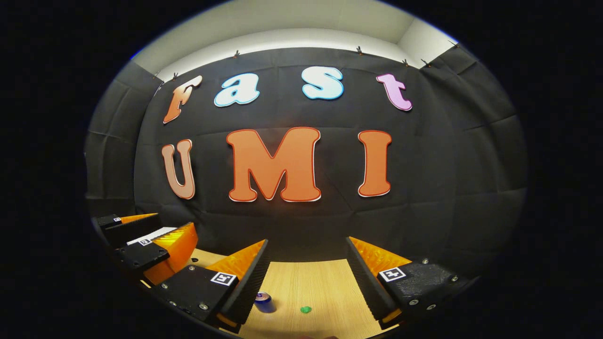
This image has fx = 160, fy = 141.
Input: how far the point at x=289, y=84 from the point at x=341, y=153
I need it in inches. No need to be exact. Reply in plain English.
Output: A straight line from the point at x=289, y=84 to the point at x=341, y=153 would be 15 inches long.
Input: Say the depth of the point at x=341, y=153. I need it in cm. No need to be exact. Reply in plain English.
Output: From the lens, the point at x=341, y=153 is about 52 centimetres away.
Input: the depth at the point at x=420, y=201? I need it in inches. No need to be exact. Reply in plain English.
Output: The point at x=420, y=201 is at a depth of 21 inches.
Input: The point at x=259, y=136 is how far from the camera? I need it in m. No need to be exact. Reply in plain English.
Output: The distance between the lens and the point at x=259, y=136 is 0.51 metres.
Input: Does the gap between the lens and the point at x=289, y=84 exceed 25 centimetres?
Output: yes
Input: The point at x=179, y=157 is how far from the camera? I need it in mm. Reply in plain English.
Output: The depth of the point at x=179, y=157 is 512 millimetres.
